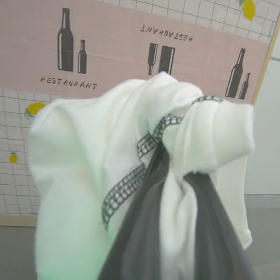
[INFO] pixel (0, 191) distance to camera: 836 millimetres
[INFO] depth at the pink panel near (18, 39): 606 millimetres
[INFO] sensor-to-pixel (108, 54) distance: 632 millimetres
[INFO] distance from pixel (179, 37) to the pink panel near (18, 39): 492 millimetres
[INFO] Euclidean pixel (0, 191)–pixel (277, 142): 1370 millimetres
